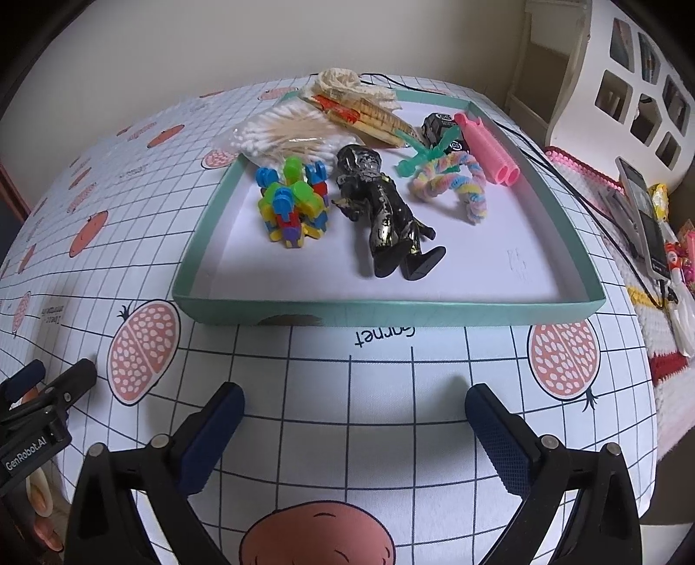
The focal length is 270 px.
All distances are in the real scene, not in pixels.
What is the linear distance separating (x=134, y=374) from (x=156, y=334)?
29 millimetres

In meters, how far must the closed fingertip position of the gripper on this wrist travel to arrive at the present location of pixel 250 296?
0.07

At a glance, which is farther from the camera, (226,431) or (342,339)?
(342,339)

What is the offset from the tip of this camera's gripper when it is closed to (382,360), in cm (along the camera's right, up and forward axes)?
(1.3, 1.2, -0.7)

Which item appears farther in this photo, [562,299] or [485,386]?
[562,299]

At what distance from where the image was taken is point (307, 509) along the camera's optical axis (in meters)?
0.09

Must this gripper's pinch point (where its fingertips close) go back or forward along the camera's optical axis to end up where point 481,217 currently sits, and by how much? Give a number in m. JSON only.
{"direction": "forward", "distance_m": 0.026}

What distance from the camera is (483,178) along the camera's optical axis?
6.27 inches

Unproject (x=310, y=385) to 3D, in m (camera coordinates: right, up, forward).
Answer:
(-0.019, -0.036, 0.116)

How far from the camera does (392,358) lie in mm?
122

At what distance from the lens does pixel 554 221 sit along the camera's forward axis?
0.14 metres

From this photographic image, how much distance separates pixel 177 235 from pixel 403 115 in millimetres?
270

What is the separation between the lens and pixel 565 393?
10.9 centimetres

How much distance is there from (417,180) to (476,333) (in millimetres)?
113

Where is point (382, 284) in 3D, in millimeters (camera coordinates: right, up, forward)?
(16, 12, 140)

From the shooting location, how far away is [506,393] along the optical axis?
112mm

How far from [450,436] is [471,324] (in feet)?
0.18

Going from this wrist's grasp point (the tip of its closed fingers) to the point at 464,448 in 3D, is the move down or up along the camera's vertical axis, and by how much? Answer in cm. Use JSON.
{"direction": "down", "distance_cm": 2.7}

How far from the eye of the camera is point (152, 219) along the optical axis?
0.583 feet

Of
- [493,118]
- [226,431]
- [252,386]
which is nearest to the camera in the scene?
[226,431]

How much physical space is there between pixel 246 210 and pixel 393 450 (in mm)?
172

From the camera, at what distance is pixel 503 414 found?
0.08 m

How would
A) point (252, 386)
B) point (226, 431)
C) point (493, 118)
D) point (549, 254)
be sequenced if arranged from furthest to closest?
1. point (493, 118)
2. point (549, 254)
3. point (252, 386)
4. point (226, 431)

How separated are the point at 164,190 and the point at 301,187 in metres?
0.19

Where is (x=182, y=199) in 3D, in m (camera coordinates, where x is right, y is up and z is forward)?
(-0.149, 0.094, 0.187)

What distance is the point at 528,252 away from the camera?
0.501 ft

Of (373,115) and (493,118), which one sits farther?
(493,118)
